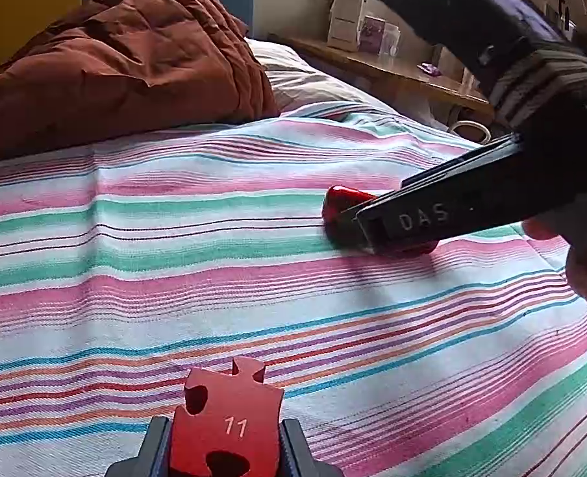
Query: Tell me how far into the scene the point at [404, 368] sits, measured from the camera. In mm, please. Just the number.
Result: 159
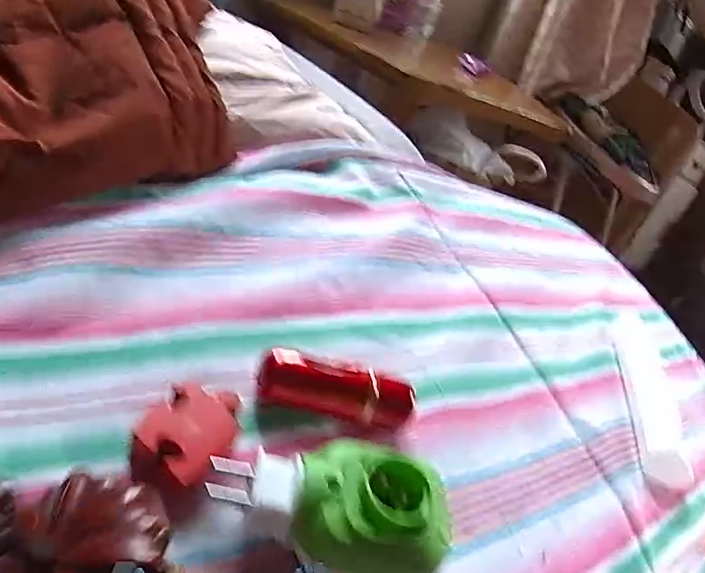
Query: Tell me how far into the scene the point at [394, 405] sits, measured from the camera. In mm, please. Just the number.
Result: 239
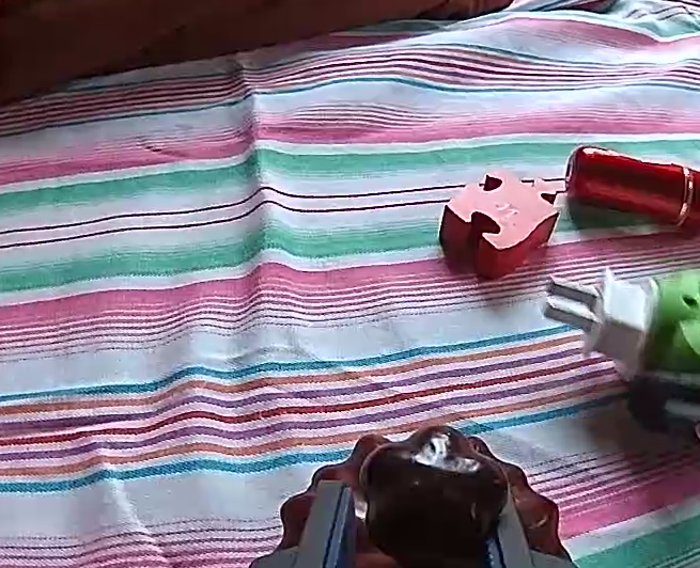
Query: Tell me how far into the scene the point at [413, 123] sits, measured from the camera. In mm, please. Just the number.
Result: 293
